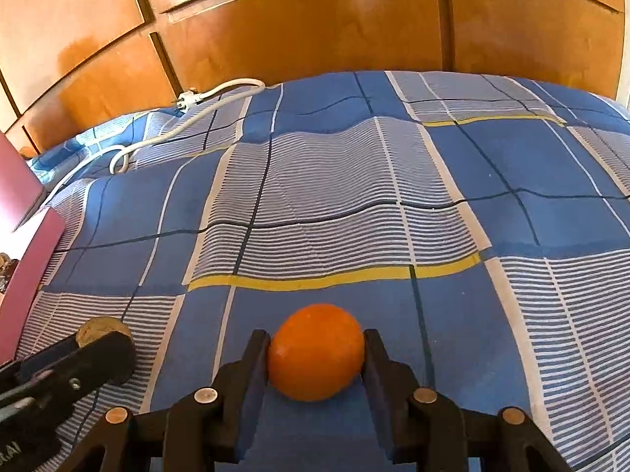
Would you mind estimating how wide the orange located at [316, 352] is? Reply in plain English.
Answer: Close to 3.2cm.
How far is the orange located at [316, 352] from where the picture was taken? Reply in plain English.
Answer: Looks like 10.0cm.
